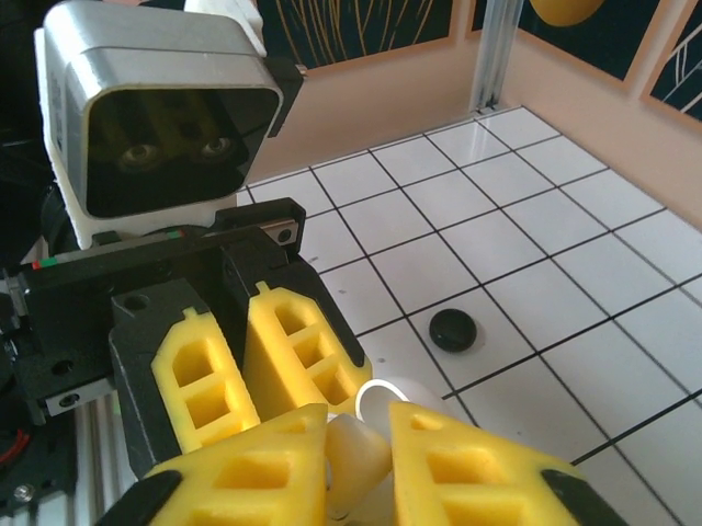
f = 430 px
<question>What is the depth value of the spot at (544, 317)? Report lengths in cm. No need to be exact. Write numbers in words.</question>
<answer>forty-seven centimetres</answer>
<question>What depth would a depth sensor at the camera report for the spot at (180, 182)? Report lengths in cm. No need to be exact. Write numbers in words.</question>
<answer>eleven centimetres</answer>
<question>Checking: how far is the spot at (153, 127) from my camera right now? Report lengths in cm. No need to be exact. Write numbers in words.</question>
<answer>nine centimetres</answer>
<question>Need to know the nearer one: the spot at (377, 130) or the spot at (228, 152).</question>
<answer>the spot at (228, 152)</answer>
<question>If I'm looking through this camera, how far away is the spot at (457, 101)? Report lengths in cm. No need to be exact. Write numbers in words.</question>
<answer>eighty-one centimetres</answer>
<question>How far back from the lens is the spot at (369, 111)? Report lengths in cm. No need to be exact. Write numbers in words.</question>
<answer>seventy-four centimetres</answer>
